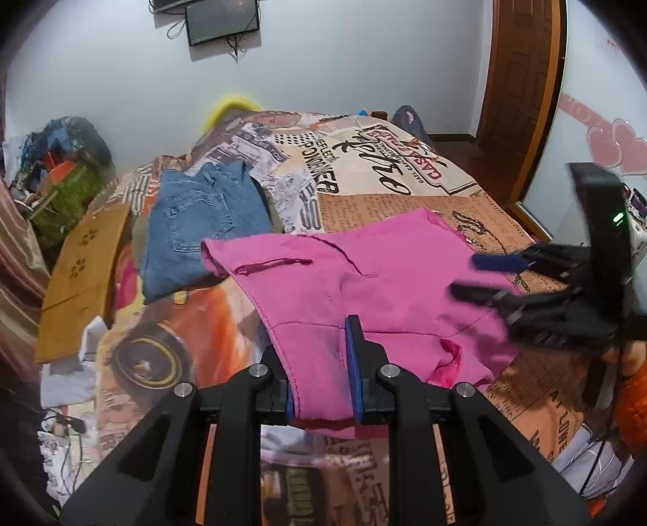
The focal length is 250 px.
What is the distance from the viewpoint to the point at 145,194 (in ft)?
2.360

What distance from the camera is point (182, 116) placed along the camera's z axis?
112.1 cm

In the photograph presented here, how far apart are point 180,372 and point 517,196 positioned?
1.647m

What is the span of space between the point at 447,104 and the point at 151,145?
7.487 feet

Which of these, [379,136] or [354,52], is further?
[354,52]

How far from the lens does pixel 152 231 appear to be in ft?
1.134

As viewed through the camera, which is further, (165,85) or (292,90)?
(292,90)

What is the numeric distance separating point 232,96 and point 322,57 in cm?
59.9

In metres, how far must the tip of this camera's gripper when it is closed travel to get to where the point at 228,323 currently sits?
0.194

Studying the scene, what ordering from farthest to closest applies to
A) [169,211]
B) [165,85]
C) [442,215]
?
[165,85] > [442,215] > [169,211]

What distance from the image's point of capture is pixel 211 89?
1082 millimetres

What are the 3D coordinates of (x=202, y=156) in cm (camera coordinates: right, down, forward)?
(-34.9, -29.7, 60.5)

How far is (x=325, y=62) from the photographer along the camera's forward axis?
1183mm

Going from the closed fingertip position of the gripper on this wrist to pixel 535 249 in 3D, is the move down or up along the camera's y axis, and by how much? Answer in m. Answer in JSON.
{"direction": "up", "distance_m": 0.045}

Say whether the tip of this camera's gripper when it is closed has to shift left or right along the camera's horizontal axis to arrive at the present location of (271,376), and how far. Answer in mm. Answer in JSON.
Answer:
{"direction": "left", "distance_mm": 19}

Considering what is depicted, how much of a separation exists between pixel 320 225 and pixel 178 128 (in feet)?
4.624

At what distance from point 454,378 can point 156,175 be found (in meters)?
1.066

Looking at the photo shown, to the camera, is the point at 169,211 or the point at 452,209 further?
the point at 452,209

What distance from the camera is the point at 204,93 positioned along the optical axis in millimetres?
1079

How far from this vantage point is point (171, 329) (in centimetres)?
25.8

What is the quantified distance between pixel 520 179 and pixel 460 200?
1075 millimetres

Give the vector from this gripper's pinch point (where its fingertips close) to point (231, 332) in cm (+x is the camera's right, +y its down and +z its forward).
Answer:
(-11.0, 5.0, 14.2)

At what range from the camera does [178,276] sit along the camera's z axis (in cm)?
31.7

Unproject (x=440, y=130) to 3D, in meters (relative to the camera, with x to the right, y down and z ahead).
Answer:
(1.029, -1.162, 1.824)

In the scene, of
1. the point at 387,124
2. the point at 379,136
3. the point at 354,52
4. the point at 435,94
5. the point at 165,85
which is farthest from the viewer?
the point at 435,94

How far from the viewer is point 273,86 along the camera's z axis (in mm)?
1210

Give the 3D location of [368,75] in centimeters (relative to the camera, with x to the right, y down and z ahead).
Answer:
(29.8, -124.6, 131.8)
